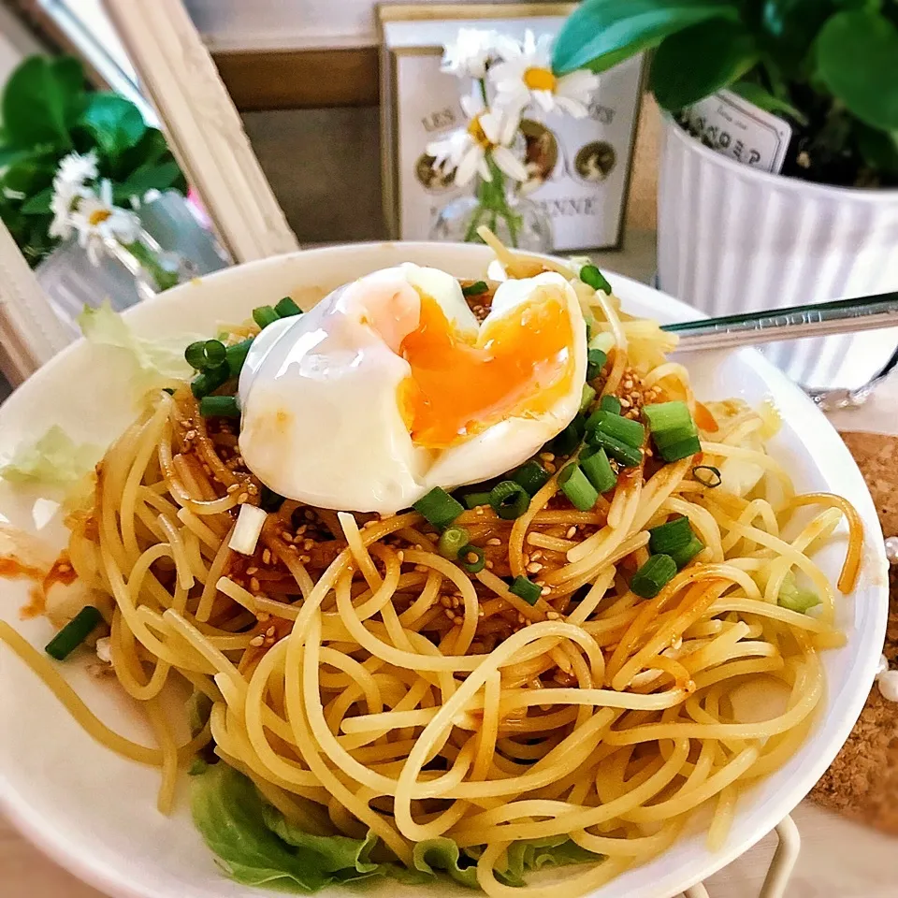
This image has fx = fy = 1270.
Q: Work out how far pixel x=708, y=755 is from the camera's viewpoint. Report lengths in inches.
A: It's 10.4 inches away.
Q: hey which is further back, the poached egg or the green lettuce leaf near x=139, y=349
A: That would be the green lettuce leaf.
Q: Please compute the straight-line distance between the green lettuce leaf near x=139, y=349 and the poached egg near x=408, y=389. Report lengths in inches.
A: Roughly 3.3 inches.
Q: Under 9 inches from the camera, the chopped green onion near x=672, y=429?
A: no
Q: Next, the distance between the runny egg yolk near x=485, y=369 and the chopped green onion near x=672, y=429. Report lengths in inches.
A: Around 1.8 inches.
